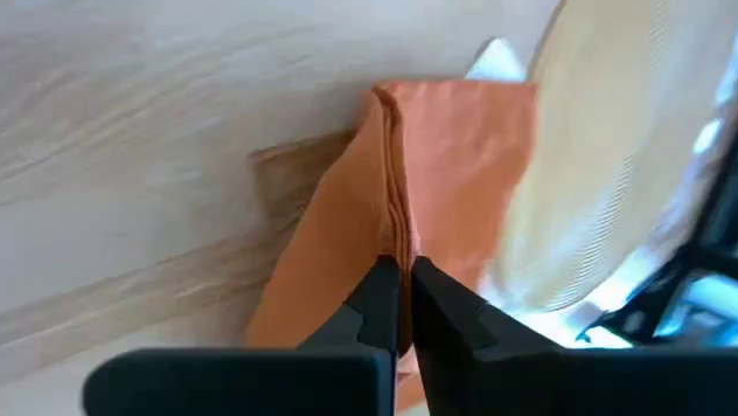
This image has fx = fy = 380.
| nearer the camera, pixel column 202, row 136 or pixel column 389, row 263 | pixel column 389, row 263 |
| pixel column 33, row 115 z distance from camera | 107 millimetres |
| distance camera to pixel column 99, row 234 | 126 millimetres |
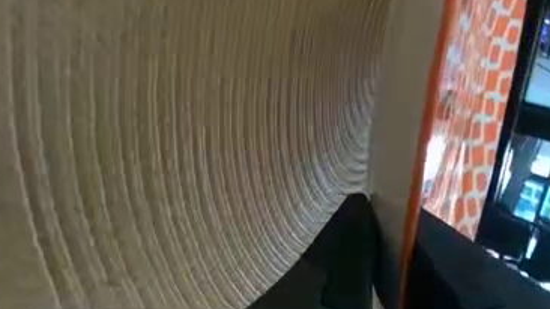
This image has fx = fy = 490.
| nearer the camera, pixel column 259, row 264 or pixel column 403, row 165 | pixel column 403, row 165 |
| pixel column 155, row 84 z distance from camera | 116 millimetres |
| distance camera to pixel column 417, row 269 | 75 millimetres |
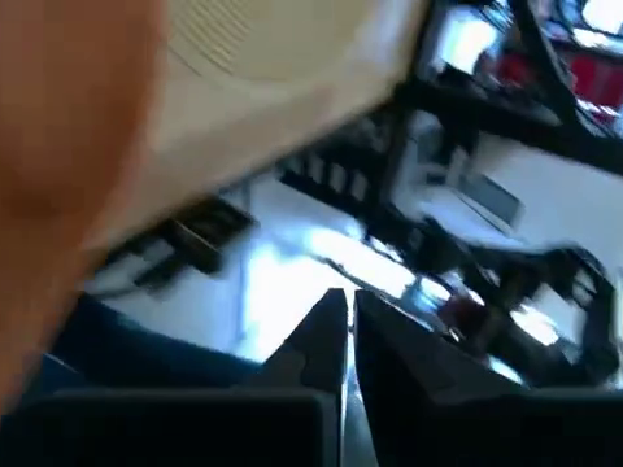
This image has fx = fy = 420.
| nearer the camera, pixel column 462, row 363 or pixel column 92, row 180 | pixel column 462, row 363 |
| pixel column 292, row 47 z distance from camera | 331 millimetres |
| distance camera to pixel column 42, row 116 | 181 millimetres |
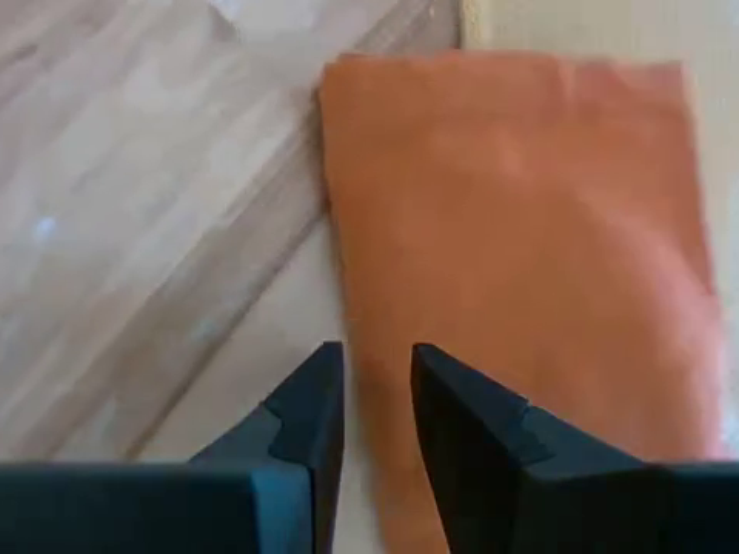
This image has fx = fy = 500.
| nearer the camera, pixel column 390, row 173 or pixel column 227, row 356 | pixel column 227, row 356 |
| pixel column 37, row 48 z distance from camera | 95 millimetres |
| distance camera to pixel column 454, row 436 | 83 millimetres |
